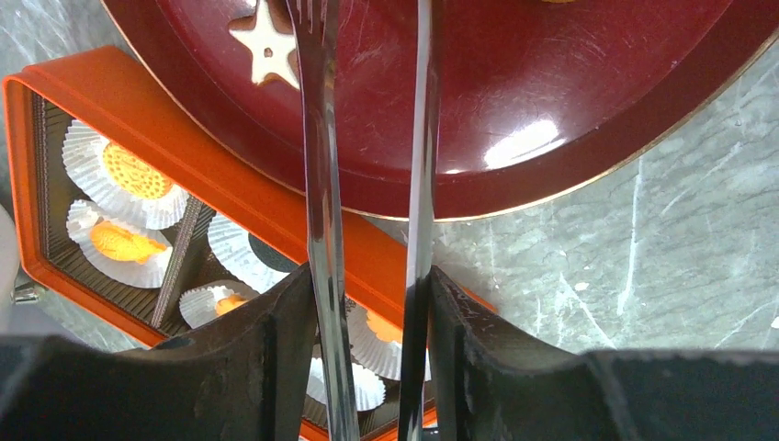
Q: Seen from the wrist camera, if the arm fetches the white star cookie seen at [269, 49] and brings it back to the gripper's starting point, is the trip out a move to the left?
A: yes
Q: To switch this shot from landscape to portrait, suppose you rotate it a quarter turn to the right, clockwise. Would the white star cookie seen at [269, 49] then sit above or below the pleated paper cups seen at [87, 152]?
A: below
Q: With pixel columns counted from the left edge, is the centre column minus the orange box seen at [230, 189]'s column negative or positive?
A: positive
